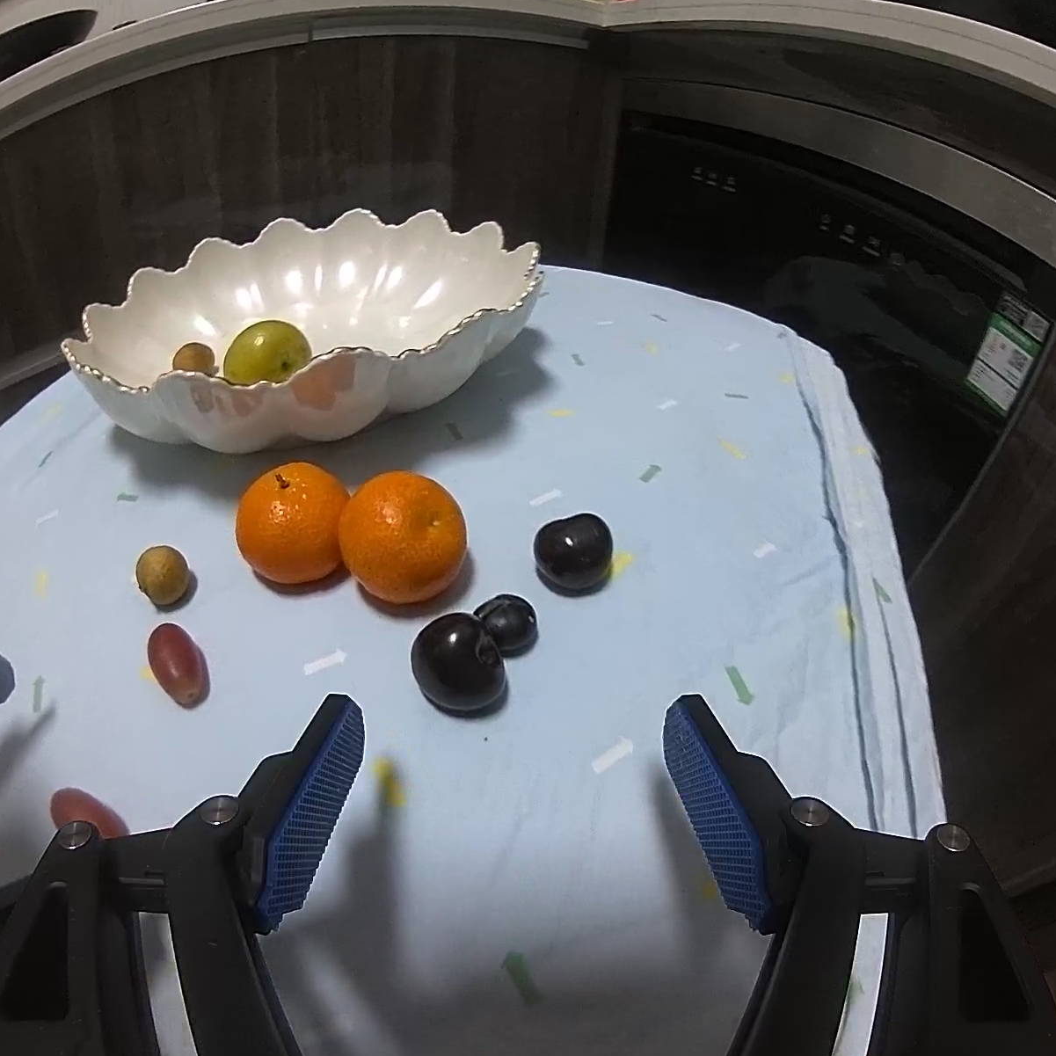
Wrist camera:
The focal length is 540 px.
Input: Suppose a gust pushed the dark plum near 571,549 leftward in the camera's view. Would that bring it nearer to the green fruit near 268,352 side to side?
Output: yes
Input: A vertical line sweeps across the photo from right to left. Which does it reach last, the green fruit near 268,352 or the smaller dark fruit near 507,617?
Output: the green fruit
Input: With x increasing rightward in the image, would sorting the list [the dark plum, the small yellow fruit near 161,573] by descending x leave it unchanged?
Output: yes
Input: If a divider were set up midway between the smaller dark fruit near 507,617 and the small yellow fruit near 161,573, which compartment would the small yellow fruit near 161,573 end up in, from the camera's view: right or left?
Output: left
